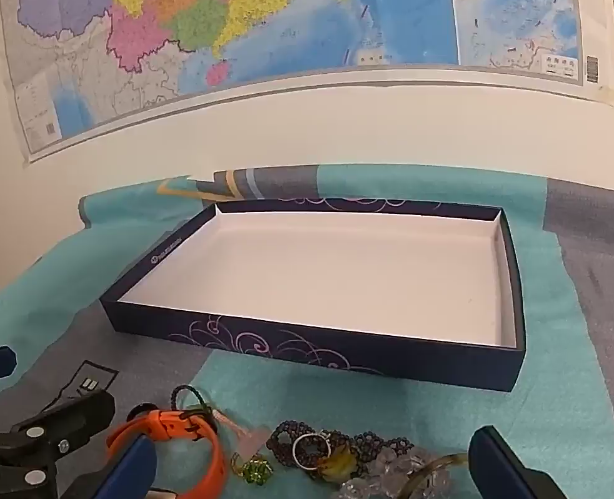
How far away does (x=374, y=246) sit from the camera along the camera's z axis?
33.4 cm

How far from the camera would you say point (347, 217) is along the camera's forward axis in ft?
1.209

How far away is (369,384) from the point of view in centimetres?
20.0

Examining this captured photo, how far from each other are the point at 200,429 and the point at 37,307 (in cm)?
30.0

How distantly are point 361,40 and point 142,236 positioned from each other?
346 millimetres

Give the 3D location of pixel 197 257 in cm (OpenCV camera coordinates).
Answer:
(-10.7, 0.5, 36.4)

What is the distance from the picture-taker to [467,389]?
0.185m

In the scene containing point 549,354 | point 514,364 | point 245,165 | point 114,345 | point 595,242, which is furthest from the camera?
point 245,165

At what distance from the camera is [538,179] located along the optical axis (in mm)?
352

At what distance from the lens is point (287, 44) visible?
39.4 centimetres

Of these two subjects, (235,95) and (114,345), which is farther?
(235,95)

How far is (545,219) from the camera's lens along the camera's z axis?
0.355 metres

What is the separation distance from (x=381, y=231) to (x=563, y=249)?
0.171 m

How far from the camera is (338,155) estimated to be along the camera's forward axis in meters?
0.437

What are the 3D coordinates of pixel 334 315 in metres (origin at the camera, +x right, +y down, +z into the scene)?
(0.019, 0.045, 0.259)

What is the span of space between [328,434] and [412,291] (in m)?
0.136

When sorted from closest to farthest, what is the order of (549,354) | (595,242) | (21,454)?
(21,454) → (549,354) → (595,242)

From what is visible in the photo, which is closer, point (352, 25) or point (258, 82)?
point (352, 25)

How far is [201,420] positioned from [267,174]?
13.24 inches

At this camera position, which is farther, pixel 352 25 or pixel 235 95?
pixel 235 95

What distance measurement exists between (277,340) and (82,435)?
0.124 metres

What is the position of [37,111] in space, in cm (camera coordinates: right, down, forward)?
(-50.3, -29.4, 56.8)

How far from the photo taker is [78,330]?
0.959ft
